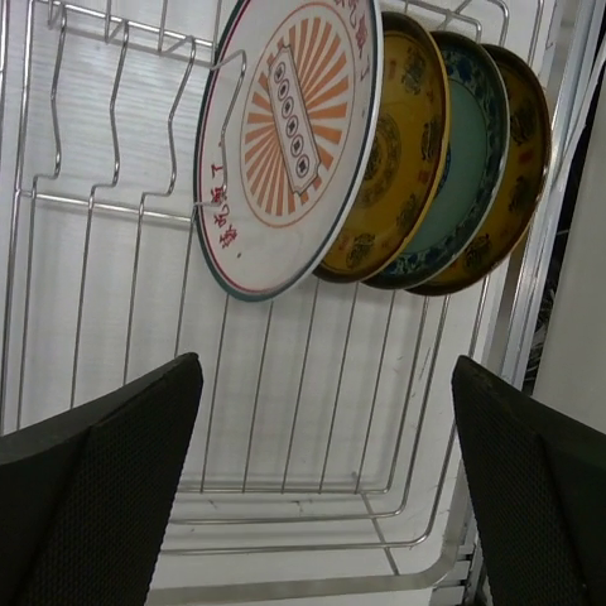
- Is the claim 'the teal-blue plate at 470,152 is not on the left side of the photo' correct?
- yes
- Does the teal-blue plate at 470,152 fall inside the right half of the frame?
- yes
